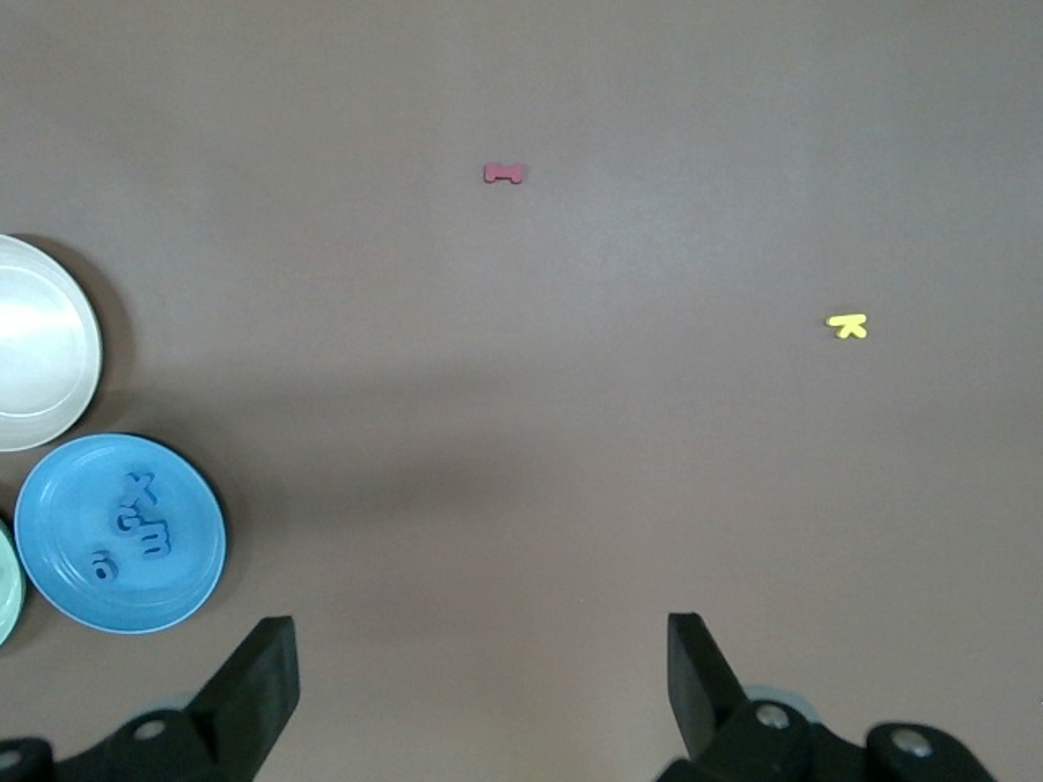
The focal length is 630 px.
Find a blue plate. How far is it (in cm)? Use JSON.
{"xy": [118, 520], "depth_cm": 59.9}
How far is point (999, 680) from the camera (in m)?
0.63
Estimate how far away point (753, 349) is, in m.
0.58
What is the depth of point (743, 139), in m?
0.55
